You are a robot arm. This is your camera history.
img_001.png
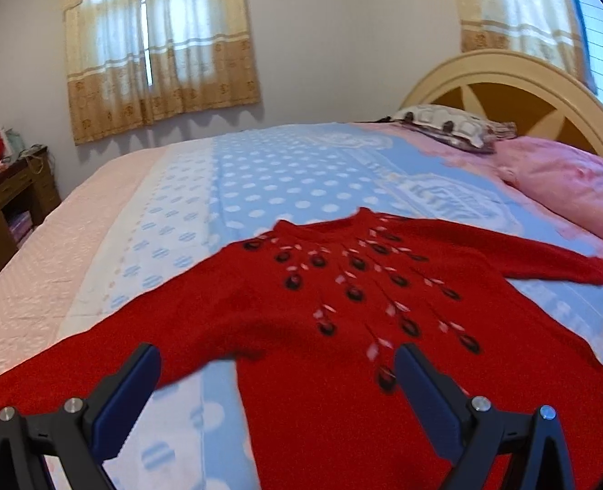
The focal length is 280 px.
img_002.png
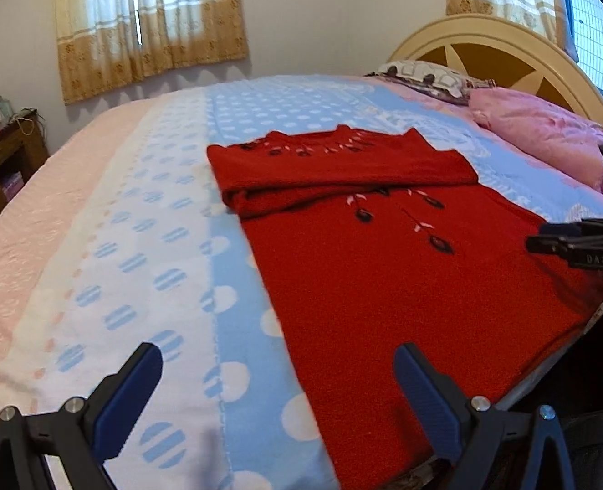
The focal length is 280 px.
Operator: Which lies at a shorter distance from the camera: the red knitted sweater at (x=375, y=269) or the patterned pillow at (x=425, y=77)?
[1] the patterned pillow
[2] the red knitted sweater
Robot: 2
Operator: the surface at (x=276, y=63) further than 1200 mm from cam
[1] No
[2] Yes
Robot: 2
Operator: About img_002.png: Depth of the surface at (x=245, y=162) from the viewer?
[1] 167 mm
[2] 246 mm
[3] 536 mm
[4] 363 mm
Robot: 4
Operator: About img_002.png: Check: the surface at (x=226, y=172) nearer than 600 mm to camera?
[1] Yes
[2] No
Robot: 1
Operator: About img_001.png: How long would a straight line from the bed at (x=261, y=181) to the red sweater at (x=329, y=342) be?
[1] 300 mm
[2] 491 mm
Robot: 2
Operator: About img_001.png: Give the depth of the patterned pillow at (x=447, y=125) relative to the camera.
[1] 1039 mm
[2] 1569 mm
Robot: 1
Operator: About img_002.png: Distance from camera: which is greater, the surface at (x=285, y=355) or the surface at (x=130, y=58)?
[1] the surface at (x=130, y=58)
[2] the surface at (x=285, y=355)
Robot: 1
